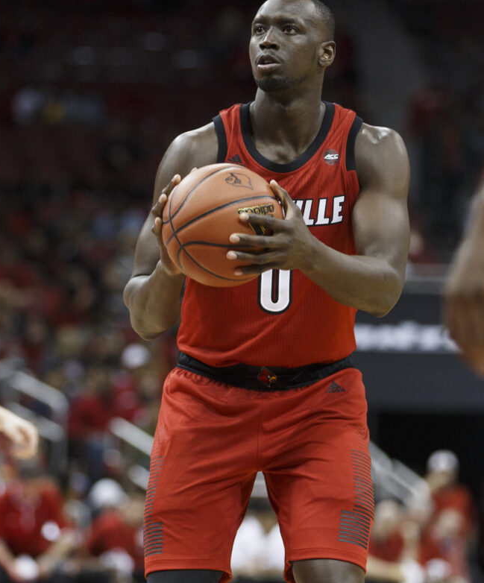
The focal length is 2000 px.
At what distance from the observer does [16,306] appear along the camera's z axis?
24978mm

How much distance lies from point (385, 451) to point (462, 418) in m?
1.64

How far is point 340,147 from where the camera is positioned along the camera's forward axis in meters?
7.23

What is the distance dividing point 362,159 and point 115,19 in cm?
2887

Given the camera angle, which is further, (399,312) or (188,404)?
(399,312)

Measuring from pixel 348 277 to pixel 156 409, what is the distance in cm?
1610

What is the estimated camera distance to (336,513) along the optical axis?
6611 millimetres

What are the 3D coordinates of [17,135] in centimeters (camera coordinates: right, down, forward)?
(-360, -250, 3201)

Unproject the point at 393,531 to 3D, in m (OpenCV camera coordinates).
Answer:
(1.47, 2.34, 19.45)

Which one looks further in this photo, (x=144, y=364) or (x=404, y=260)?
(x=144, y=364)

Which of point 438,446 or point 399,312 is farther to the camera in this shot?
point 438,446

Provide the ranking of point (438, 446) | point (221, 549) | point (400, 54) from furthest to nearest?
1. point (400, 54)
2. point (438, 446)
3. point (221, 549)

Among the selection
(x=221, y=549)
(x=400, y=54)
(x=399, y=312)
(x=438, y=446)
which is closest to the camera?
(x=221, y=549)

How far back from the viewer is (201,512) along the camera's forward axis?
22.0 ft

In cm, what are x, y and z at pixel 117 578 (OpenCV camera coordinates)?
(-105, 243, 1689)

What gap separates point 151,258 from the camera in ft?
23.7

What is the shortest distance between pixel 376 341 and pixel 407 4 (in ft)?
58.7

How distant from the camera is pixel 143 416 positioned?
73.3 feet

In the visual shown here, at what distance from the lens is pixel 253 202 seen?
6.07 m

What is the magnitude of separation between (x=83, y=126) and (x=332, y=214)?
25853 millimetres

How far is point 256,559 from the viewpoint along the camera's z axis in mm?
17965

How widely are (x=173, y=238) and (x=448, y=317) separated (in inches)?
86.1

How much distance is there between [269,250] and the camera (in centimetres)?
580
